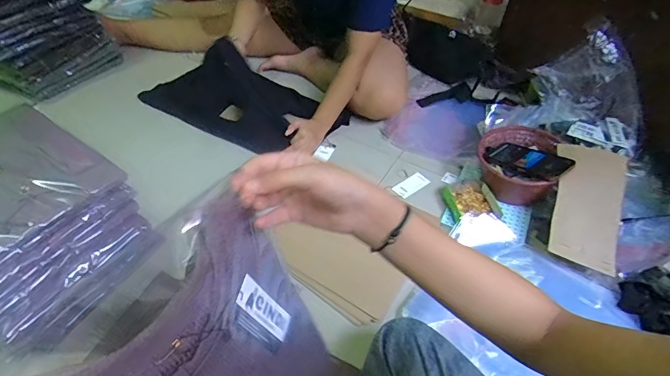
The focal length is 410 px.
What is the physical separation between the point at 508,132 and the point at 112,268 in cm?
83.2

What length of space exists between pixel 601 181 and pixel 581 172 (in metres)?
0.073

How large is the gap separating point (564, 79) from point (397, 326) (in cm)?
62.4

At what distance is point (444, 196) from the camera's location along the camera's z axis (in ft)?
2.894

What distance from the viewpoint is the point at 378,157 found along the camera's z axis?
40.67 inches

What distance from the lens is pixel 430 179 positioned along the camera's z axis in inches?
37.02

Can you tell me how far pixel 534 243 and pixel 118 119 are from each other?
123.7 centimetres

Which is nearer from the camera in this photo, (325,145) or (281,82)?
(325,145)

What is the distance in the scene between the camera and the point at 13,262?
559mm

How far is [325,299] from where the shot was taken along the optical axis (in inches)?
28.36

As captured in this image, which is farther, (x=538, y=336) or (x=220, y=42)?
(x=220, y=42)

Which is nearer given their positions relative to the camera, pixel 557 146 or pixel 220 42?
pixel 557 146

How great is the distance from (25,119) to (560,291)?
0.952m

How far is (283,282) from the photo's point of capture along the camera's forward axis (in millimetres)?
399

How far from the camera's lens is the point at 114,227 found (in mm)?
689

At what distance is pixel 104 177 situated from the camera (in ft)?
2.074

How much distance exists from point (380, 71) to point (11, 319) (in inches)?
34.99

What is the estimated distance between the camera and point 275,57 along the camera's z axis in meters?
1.210

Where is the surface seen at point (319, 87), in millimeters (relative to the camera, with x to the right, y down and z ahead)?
(-44, -296, 1195)

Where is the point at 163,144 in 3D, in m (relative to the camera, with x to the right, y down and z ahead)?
(-0.579, -0.147, 1.378)

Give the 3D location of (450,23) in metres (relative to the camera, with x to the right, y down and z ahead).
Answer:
(0.328, -0.465, 1.156)

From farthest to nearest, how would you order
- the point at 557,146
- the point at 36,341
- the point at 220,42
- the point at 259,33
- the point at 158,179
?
the point at 158,179
the point at 259,33
the point at 220,42
the point at 557,146
the point at 36,341

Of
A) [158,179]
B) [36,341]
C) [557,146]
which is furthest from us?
[158,179]
